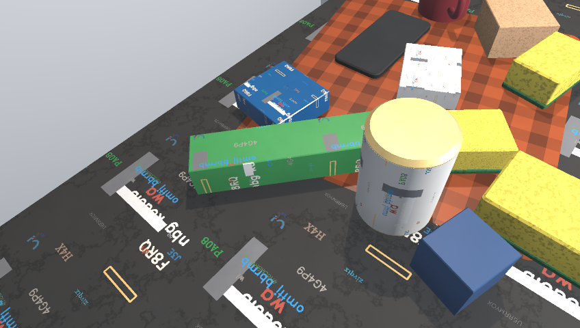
> Measure how much further back the box near column 431, row 74 is relative to pixel column 328, row 144.
From the viewpoint, the box near column 431, row 74 is farther than pixel column 328, row 144 by approximately 3.0in.
> the depth at pixel column 343, row 156?
The camera sees pixel column 343, row 156 at a depth of 15.3in.
> The can near column 405, row 164 — depth?
From where the picture was taken, the can near column 405, row 164 is about 11.1in away.
> pixel column 349, row 140 further from lens than pixel column 371, row 285
(Y/N)
Y
